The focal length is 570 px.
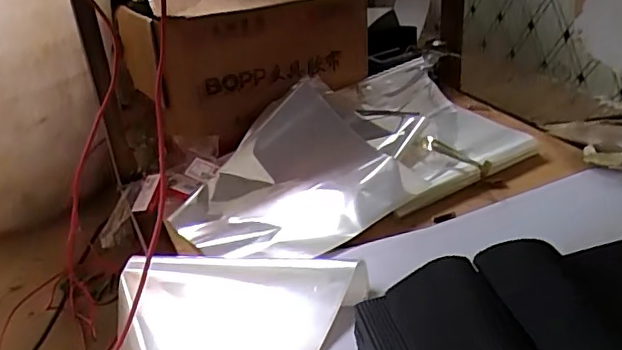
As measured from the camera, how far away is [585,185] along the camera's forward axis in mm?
832

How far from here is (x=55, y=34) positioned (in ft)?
3.306

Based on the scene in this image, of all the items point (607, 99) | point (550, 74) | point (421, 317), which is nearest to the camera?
point (421, 317)

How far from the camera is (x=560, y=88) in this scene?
1327 millimetres

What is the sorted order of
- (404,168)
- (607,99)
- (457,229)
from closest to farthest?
(457,229), (404,168), (607,99)

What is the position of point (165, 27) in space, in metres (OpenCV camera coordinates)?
(-0.252, -0.256, 0.986)

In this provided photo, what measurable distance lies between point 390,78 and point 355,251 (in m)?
0.413

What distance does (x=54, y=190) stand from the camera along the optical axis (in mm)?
1117

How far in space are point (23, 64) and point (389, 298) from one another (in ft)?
2.746

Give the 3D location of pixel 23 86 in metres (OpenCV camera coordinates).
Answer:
(-0.520, -0.160, 1.028)

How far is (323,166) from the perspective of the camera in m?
0.886

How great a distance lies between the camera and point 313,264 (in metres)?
0.703

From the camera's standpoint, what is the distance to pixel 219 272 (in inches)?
28.16

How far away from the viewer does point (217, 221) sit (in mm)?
843

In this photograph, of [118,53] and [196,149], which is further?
[118,53]

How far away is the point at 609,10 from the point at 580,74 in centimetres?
37.0

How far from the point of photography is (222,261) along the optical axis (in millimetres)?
743

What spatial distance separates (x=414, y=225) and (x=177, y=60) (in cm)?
55.1

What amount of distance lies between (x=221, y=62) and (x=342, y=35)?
0.221 metres

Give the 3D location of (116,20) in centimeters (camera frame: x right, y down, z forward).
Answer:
(-36.0, -28.6, 105.3)

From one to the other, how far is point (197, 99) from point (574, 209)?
65.4 cm

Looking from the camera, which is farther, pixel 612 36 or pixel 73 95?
pixel 73 95

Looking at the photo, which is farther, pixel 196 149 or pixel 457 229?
pixel 196 149
